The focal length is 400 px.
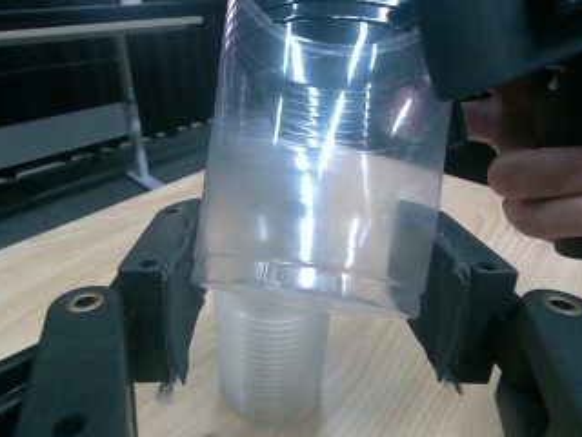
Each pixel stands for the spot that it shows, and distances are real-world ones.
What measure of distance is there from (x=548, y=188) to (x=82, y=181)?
6.714 feet

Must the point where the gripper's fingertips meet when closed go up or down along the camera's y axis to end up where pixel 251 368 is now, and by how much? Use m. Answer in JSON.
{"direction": "down", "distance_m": 0.078}

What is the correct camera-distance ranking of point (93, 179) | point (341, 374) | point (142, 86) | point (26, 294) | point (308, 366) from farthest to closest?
point (142, 86) > point (93, 179) > point (26, 294) > point (341, 374) > point (308, 366)

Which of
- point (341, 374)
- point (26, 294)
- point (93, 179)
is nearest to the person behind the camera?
point (341, 374)

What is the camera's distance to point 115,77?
6.263 ft

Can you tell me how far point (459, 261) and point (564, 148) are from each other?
0.118m

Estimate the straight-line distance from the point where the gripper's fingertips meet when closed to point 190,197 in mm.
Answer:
422

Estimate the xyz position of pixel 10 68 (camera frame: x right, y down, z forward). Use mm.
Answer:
(-1155, -617, 1529)

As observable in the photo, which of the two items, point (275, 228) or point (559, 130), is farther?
point (559, 130)

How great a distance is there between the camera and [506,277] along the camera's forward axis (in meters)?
0.075

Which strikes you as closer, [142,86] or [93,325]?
[93,325]

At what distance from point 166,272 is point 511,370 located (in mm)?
65

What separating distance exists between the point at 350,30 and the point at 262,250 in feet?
0.147

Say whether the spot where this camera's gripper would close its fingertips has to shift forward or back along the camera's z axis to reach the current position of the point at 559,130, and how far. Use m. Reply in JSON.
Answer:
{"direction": "forward", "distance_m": 0.053}

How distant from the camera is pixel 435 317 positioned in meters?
0.086

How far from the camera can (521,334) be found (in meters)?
0.071

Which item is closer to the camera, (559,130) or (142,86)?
(559,130)

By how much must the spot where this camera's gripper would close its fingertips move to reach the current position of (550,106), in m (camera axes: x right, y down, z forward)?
(0.103, -0.053, 0.052)

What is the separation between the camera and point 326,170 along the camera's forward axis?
7.6 cm

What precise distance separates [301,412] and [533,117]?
209 mm

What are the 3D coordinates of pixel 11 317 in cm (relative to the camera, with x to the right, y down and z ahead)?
(-23.8, 8.4, 31.7)

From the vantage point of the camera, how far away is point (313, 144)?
0.249 ft

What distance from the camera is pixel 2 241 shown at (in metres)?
1.410

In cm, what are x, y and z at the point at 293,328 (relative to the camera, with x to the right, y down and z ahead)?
(0.1, 5.9, 21.2)

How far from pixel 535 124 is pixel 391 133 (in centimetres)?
13.4

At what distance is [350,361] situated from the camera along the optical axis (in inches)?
11.68

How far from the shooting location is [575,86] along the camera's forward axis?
0.518 ft
